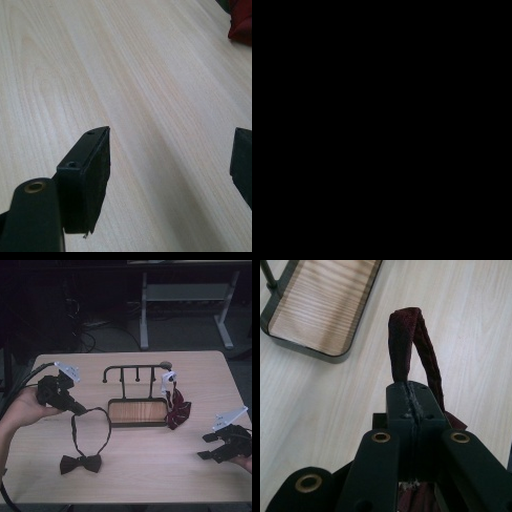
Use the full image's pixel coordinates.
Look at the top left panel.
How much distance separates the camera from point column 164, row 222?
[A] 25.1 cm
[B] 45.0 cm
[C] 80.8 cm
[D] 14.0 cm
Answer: [D]
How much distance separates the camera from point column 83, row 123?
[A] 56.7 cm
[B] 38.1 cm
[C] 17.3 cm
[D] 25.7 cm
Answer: [C]
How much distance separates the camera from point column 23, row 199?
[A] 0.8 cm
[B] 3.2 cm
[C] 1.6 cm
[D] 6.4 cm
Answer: [D]
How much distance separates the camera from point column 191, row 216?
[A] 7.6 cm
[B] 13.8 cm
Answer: [B]
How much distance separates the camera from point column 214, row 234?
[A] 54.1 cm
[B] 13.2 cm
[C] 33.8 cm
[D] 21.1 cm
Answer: [B]
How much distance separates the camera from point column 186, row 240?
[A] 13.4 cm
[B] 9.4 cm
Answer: [A]
